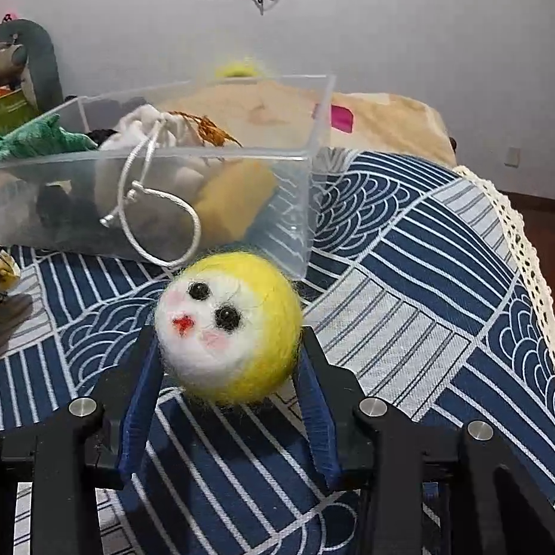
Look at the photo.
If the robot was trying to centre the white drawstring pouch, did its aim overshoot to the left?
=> no
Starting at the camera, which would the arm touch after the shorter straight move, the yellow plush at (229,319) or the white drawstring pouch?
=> the yellow plush
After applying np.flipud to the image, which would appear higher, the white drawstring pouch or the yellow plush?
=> the yellow plush
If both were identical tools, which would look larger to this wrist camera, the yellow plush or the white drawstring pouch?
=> the yellow plush
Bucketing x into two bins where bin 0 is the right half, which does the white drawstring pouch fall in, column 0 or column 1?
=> column 1
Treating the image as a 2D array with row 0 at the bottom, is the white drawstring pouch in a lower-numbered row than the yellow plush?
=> no
